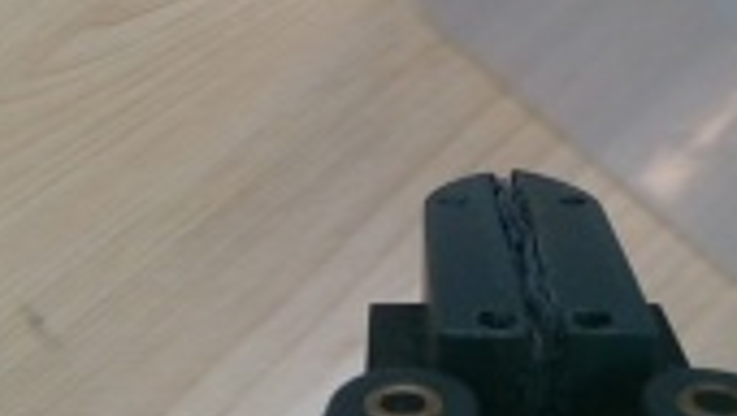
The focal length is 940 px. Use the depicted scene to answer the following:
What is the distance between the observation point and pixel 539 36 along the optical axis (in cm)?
26.0

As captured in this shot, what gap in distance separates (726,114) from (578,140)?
4.0 centimetres

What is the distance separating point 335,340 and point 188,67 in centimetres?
9.2

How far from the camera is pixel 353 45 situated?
0.873 feet

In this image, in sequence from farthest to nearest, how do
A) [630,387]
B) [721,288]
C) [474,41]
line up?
1. [474,41]
2. [721,288]
3. [630,387]

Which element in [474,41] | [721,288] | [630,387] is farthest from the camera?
[474,41]

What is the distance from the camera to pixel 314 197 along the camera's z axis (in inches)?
9.79

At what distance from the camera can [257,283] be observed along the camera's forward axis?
0.241 m

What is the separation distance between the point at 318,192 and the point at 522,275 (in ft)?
0.522

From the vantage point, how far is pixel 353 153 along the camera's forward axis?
0.253 meters

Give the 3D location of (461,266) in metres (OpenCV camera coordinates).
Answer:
(0.009, 0.006, 0.092)

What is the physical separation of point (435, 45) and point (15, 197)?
122 millimetres

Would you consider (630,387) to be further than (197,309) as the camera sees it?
No

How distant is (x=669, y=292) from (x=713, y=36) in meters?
0.076

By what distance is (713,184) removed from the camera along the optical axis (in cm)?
23.7

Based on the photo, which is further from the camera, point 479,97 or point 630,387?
point 479,97

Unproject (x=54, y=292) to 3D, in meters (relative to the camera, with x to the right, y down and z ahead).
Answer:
(-0.081, 0.022, 0.247)

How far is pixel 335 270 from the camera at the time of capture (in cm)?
24.0

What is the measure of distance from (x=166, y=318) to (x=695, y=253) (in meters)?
0.134

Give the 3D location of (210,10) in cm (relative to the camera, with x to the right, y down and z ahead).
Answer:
(-4.6, -5.8, 27.6)

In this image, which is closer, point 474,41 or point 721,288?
point 721,288

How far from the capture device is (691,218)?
0.235 m

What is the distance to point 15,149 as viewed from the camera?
26.5 cm
